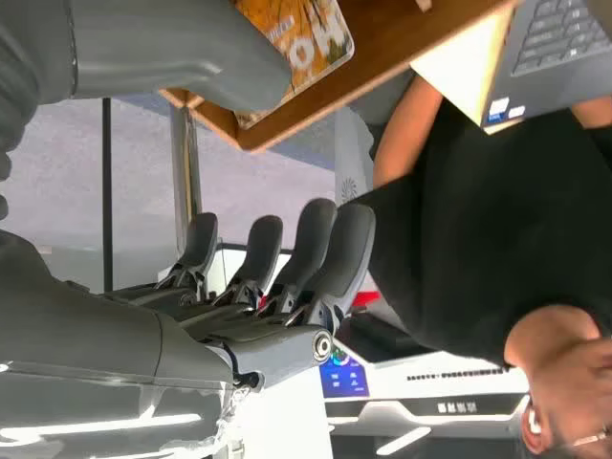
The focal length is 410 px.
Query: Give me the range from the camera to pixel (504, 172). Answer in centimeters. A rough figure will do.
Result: 65 cm
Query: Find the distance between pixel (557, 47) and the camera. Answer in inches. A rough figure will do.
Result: 14 in
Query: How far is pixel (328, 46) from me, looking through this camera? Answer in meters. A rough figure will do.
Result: 0.13 m
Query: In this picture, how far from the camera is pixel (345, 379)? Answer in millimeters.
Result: 5393 mm
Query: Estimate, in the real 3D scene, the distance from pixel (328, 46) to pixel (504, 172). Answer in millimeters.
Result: 603 mm
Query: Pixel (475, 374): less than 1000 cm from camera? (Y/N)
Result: Y
